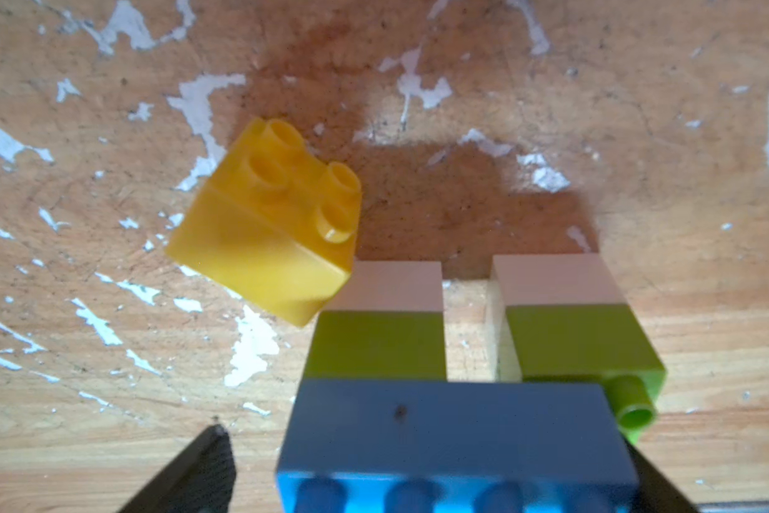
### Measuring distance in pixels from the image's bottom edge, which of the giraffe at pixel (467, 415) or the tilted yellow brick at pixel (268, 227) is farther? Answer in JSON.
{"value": "the tilted yellow brick"}

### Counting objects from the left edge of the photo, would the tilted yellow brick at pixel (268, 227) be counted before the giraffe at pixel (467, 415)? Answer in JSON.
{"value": "yes"}

